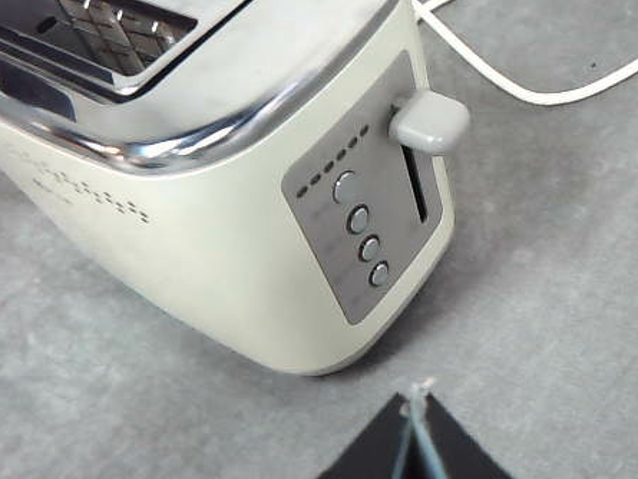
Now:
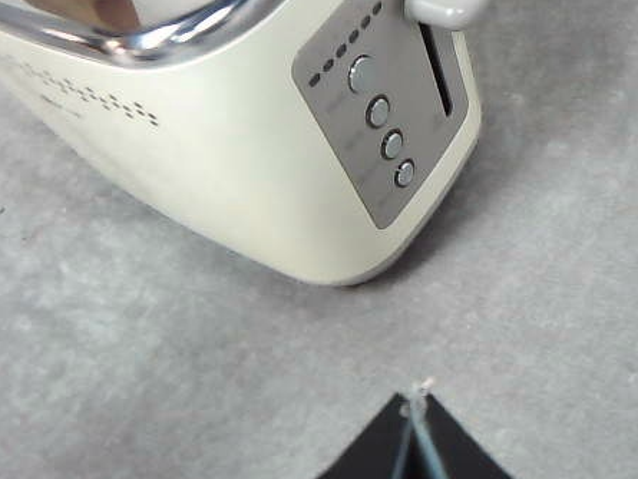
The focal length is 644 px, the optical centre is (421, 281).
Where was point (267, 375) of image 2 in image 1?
[227, 462]
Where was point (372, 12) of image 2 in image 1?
[359, 134]
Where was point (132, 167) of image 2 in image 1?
[115, 250]
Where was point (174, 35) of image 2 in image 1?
[175, 148]
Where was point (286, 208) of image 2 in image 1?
[263, 303]
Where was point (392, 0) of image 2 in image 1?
[378, 123]
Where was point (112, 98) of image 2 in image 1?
[106, 194]
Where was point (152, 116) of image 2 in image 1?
[143, 215]
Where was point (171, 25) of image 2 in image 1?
[173, 140]
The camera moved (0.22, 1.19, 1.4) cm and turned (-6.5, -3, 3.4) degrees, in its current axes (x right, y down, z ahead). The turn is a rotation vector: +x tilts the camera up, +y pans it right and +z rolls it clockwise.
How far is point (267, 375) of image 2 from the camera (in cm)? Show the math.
Match in image 1: (227, 462)
Lens distortion: small
With the camera's turn undone = (227, 462) rotated by (6.5, 3, -3.4) degrees = (276, 393)
Shift in y = 393 − 375 = 18 px
Pixels from centre = 393 − 281 = 112 px
Depth = (focal length × move down − pixels from centre × move ahead) / shift = (644 × 1.19 − 112 × 1.4) / 18 = (766.36 − 156.8) / 18 = 609.56 / 18 = 33.9 cm
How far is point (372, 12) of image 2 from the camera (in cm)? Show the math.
Match in image 1: (359, 134)
Lens distortion: small
With the camera's turn undone = (359, 134) rotated by (6.5, 3, -3.4) degrees = (380, 59)
Shift in y = 59 − 12 = 47 px
Pixels from centre = 59 − 281 = -222 px
Depth = (focal length × move down − pixels from centre × move ahead) / shift = (644 × 1.19 − (-222) × 1.4) / 47 = (766.36 − (-310.8)) / 47 = 1077.16 / 47 = 22.9 cm
